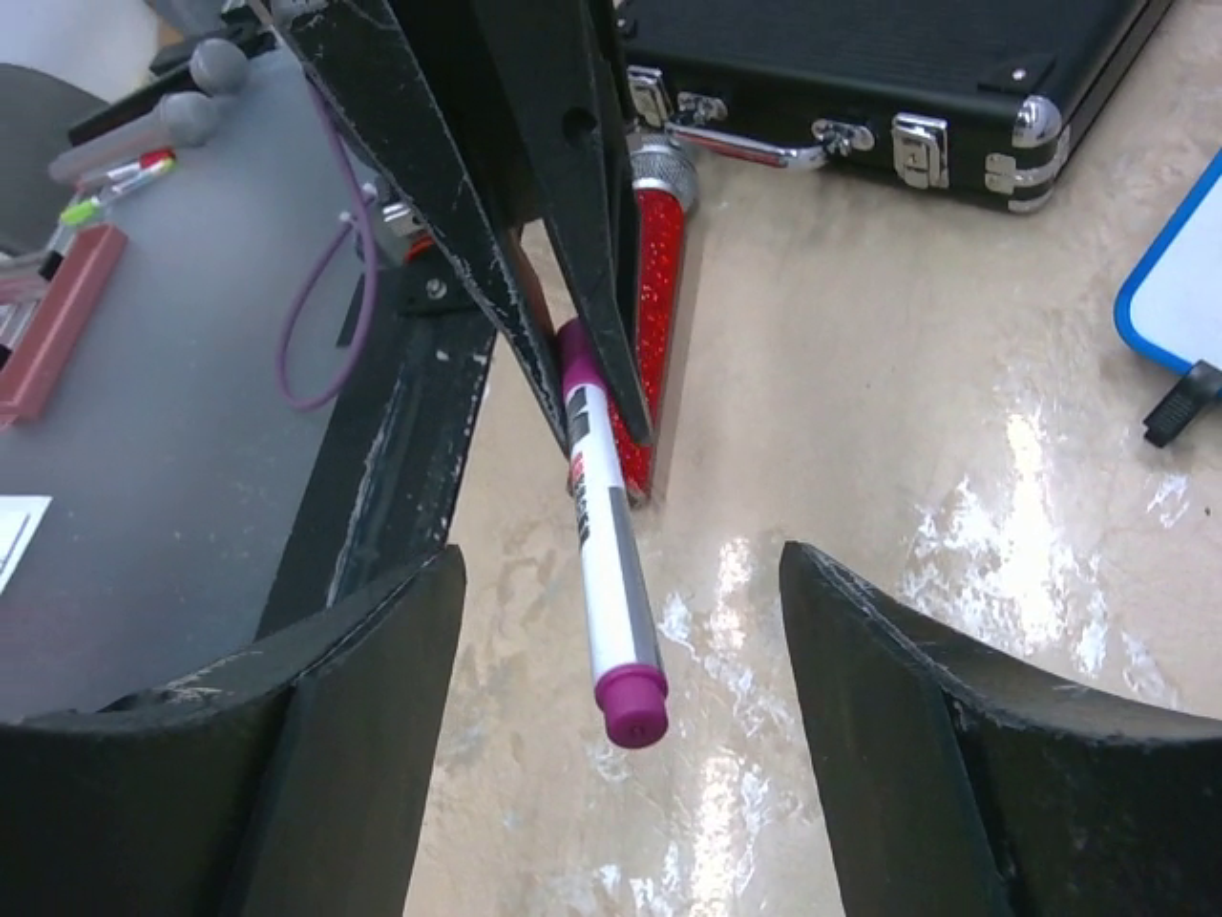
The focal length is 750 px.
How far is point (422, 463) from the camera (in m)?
0.452
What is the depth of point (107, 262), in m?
0.698
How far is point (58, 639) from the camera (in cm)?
49.6
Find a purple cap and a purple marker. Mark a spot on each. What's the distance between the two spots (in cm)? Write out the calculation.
Purple cap: pixel (631, 696), depth ~ 10.8 cm
Purple marker: pixel (625, 660), depth ~ 11.2 cm
Gap across the image ~ 0.4 cm
Depth gap = 11.2 - 10.8 = 0.4 cm
Total distance = sqrt(gap across the image**2 + depth gap**2) = sqrt(0.4**2 + 0.4**2) = 0.6 cm
